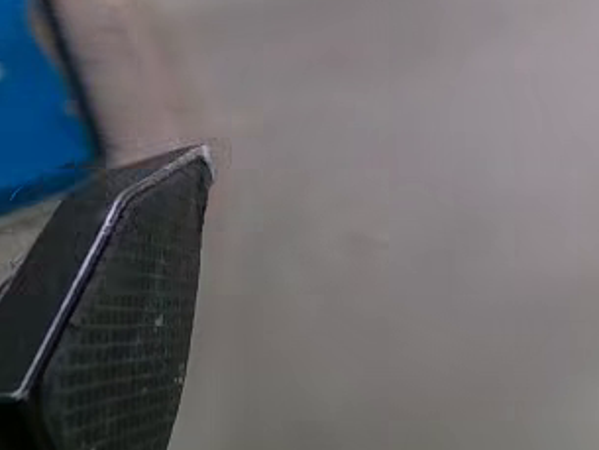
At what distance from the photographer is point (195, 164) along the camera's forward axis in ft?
0.324

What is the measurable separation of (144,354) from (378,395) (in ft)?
0.120

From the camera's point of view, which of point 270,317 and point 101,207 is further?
point 270,317

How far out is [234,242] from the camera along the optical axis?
10.9 cm

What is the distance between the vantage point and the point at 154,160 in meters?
0.097

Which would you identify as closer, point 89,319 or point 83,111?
point 89,319

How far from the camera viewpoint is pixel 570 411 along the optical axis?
10.7cm

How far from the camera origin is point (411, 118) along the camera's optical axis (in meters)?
0.122

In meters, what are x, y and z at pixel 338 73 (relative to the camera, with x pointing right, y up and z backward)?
(0.006, 0.024, -0.123)

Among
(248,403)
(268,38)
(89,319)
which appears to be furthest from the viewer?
(268,38)

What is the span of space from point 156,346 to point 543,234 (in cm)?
6.4

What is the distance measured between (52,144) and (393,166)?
49mm

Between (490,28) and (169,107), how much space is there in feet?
0.185

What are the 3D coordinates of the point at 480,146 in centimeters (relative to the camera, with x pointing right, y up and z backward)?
(2.9, 1.3, -12.2)

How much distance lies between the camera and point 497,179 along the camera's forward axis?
0.120 metres

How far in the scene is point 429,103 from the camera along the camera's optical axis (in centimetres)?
12.4

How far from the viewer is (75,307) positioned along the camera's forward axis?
67 millimetres

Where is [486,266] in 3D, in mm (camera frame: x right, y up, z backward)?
(28, -6, -115)

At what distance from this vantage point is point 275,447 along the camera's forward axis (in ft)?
0.304

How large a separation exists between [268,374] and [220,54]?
5.0 centimetres

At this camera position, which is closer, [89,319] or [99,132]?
[89,319]

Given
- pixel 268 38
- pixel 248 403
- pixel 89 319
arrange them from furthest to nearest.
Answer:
1. pixel 268 38
2. pixel 248 403
3. pixel 89 319

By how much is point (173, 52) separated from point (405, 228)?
0.145 feet
